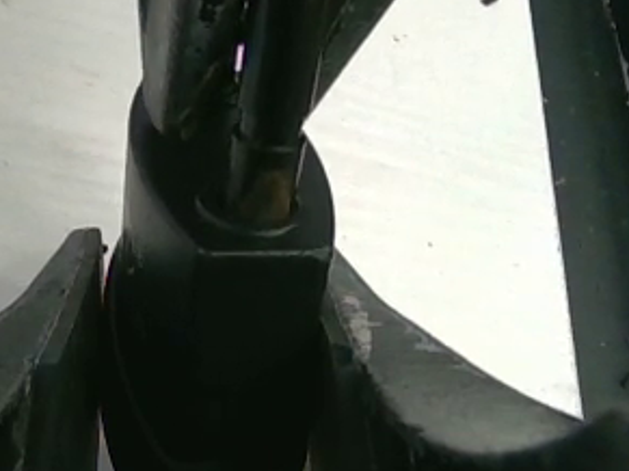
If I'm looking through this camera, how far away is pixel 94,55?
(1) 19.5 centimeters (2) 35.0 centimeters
1
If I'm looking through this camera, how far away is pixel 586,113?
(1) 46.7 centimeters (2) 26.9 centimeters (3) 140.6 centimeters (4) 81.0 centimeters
2
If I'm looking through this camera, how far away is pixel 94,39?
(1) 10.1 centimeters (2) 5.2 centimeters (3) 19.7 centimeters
3
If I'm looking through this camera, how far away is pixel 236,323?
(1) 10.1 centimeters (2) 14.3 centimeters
1
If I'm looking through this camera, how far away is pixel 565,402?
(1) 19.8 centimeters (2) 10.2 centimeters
1
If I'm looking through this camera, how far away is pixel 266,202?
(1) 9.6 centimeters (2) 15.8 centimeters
1
